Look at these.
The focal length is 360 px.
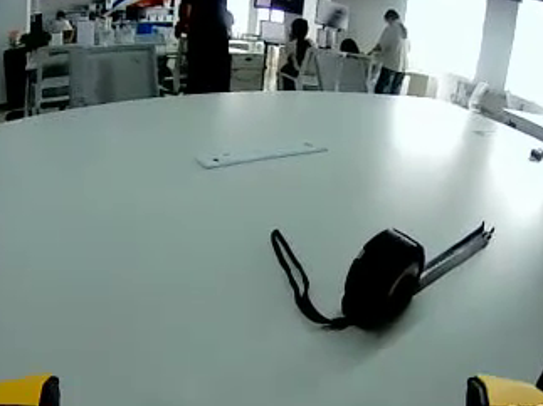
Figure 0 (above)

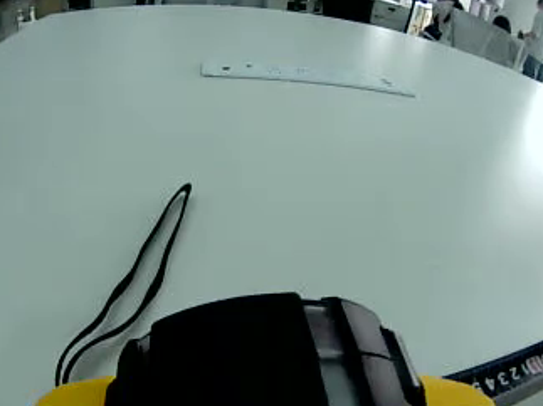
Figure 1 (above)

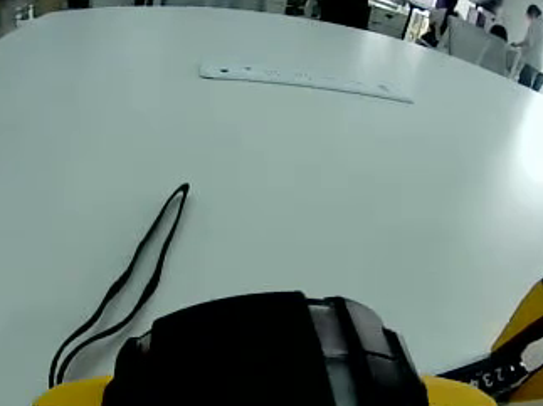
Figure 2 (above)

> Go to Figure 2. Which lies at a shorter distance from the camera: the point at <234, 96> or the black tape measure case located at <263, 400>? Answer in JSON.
{"answer": "black tape measure case located at <263, 400>"}
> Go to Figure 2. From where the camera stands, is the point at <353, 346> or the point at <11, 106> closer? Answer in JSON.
{"answer": "point at <353, 346>"}
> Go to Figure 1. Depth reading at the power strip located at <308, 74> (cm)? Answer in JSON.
{"answer_cm": 44.2}
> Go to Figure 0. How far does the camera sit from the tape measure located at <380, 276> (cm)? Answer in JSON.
{"answer_cm": 29.6}
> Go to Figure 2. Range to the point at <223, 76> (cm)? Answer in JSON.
{"answer_cm": 40.5}
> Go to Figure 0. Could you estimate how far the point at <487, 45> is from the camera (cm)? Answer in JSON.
{"answer_cm": 453.9}
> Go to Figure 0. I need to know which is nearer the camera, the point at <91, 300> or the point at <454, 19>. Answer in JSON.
{"answer": "point at <91, 300>"}
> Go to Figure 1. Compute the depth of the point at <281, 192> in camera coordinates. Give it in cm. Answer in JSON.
{"answer_cm": 24.1}
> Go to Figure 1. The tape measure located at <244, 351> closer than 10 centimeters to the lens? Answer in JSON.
{"answer": true}
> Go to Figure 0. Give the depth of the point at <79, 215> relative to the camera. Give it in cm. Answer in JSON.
{"answer_cm": 43.7}
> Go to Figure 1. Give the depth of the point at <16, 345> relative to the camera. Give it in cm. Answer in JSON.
{"answer_cm": 12.7}
